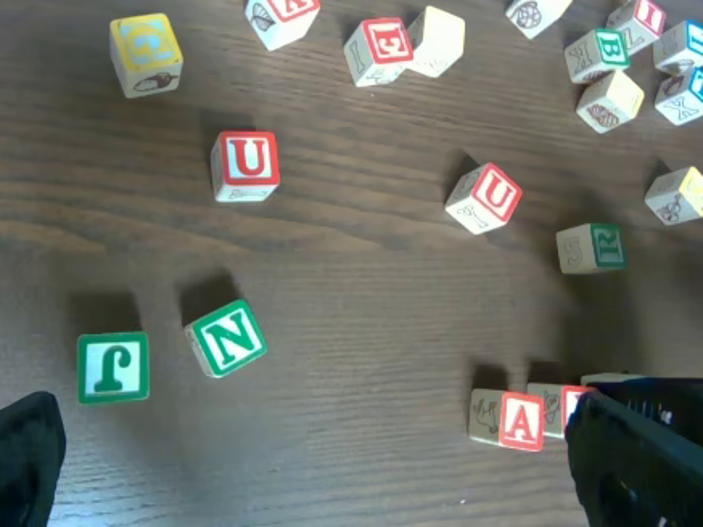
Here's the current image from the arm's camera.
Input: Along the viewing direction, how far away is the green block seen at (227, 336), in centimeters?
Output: About 25.2 centimeters.
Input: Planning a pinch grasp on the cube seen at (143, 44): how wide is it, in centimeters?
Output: About 3.4 centimeters.
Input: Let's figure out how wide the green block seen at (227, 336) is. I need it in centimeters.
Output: About 3.2 centimeters.
